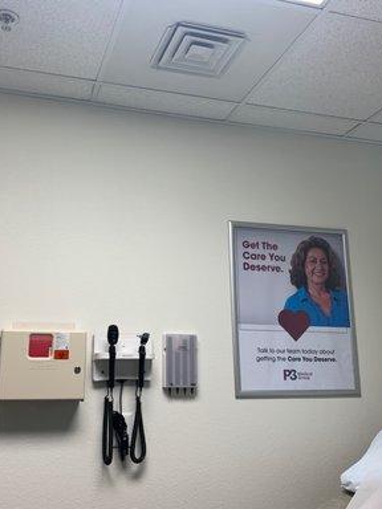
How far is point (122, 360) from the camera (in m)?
1.928
